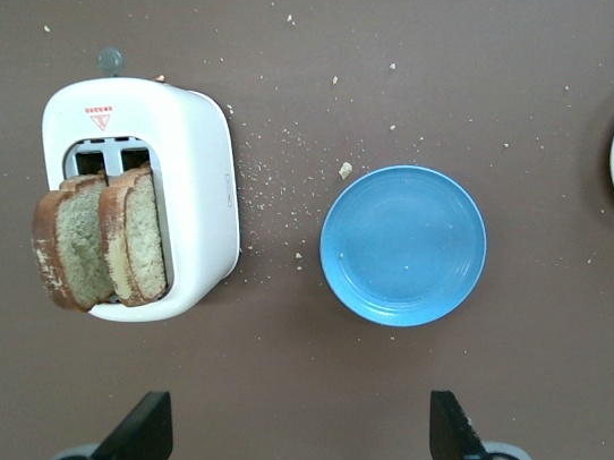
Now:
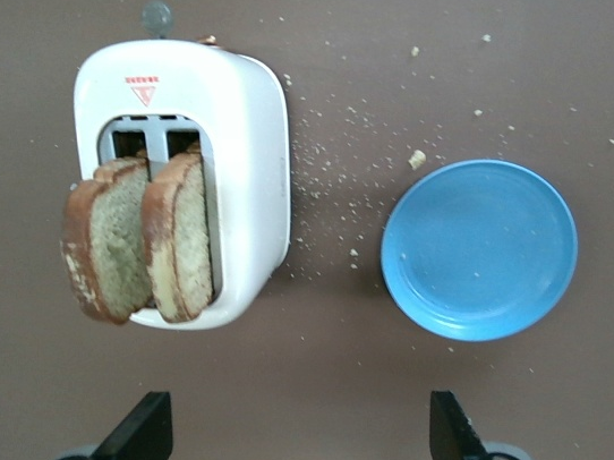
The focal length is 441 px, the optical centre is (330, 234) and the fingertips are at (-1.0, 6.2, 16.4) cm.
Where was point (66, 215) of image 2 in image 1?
[36, 217]
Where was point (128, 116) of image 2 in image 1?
[88, 139]
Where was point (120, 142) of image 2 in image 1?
[83, 163]
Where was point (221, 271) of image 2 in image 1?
[172, 265]
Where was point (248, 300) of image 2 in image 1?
[200, 293]
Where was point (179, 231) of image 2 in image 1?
[131, 226]
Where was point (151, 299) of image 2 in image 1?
[112, 294]
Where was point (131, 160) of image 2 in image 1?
[92, 175]
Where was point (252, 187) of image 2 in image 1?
[196, 193]
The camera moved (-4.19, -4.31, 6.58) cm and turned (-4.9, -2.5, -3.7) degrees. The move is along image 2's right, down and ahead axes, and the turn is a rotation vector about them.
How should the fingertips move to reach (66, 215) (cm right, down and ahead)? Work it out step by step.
Match in image 1: (36, 217)
Lens distortion: small
With the camera's turn undone = (36, 217) rotated by (4.9, 2.5, 3.7) degrees = (63, 162)
Disparity in y = 162 - 215 = -53 px
Pixels from centre = 162 - 234 = -72 px
Depth = (focal length * move down - pixels from centre * move ahead) / disparity = (441 * (-4.31) - (-72) * 6.58) / (-53) = (-1900.71 - (-473.76)) / (-53) = -1426.95 / (-53) = 26.9 cm
Right of the camera = (x - centre x) * depth / focal length = (66 - 330) * 26.9 / 441 = -16.1 cm
Down from the camera = (y - centre y) * depth / focal length = (215 - 234) * 26.9 / 441 = -1.2 cm
From the fingertips = (right, down, depth) - fingertips = (-16.1, -1.2, 26.9) - (-1.0, 6.2, 16.4) = (-15.1, -7.4, 10.5) cm
Would closing now pinch that exact spot? no
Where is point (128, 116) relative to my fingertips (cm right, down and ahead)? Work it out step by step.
Match in image 1: (88, 139)
Lens distortion: small
With the camera's turn undone = (88, 139) rotated by (4.9, 2.5, 3.7) degrees = (115, 86)
Disparity in y = 86 - 116 = -30 px
Pixels from centre = 86 - 234 = -148 px
Depth = (focal length * move down - pixels from centre * move ahead) / disparity = (441 * (-4.31) - (-148) * 6.58) / (-30) = (-1900.71 - (-973.84)) / (-30) = -926.87 / (-30) = 30.9 cm
Right of the camera ~ -14.3 cm
Down from the camera ~ -8.4 cm
From the fingertips = (right, down, depth) - fingertips = (-14.3, -8.4, 30.9) - (-1.0, 6.2, 16.4) = (-13.3, -14.6, 14.5) cm
Would closing now pinch that exact spot? no
